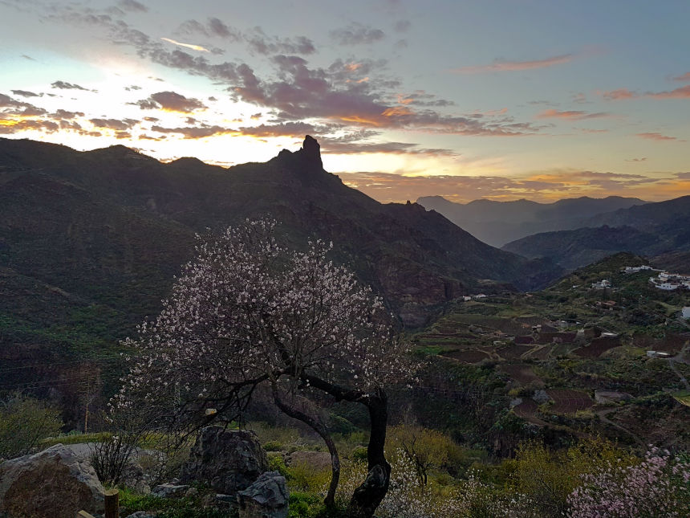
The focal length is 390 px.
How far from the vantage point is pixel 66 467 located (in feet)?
37.0

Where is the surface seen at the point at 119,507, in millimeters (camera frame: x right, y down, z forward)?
(-7307, 8050, 12586)

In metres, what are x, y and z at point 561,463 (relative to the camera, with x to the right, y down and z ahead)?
(11.51, 10.89, 20.62)

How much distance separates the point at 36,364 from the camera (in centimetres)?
4459

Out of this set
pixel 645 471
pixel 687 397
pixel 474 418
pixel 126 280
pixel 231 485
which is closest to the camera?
pixel 645 471

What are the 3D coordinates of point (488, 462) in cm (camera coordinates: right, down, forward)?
(1510, 2149, 4088)

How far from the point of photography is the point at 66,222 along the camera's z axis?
7831 cm

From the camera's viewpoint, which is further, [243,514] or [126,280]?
[126,280]

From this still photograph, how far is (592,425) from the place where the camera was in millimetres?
42156

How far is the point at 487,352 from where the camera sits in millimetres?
79125

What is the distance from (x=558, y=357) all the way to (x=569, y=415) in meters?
25.4

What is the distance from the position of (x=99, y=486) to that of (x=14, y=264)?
69544 mm

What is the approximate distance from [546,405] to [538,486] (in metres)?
38.7

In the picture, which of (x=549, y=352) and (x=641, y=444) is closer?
(x=641, y=444)

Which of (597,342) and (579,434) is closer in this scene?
(579,434)

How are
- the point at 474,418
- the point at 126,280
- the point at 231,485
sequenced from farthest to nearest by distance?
the point at 126,280
the point at 474,418
the point at 231,485

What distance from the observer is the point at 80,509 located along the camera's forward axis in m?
11.0

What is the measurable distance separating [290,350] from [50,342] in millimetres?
47803

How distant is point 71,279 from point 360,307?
66.3 meters

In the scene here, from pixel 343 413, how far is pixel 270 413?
20637 millimetres

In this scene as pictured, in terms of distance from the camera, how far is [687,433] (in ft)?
121

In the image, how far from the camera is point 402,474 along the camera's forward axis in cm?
1673

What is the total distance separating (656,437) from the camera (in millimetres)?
38156
